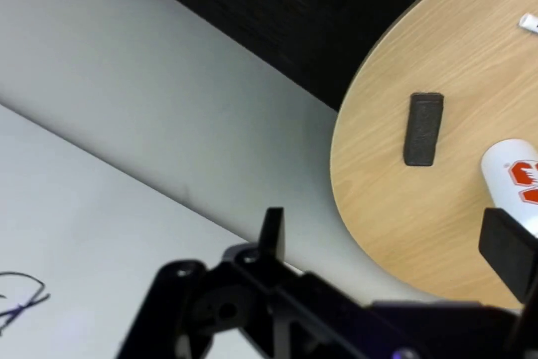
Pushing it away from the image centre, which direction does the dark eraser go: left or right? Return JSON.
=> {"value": "right"}
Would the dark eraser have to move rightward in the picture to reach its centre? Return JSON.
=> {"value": "no"}
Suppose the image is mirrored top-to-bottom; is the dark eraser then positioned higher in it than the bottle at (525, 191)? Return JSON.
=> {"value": "no"}
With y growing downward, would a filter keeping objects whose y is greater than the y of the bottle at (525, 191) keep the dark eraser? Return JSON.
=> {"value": "no"}
